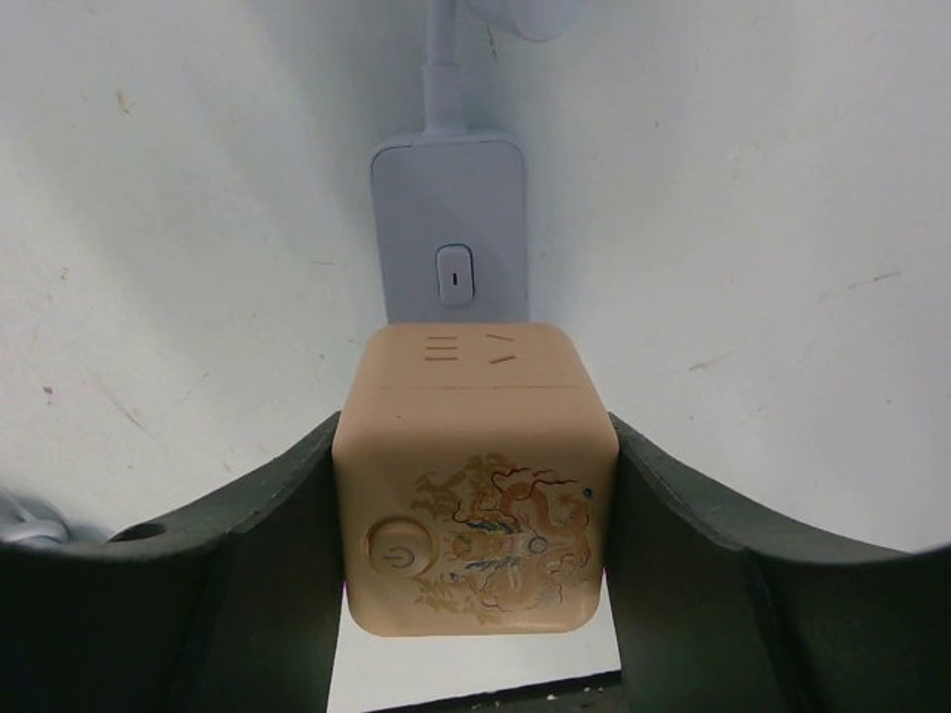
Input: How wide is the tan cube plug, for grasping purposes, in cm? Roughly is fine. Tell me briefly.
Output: A grasp on the tan cube plug requires a jaw opening of about 5 cm.
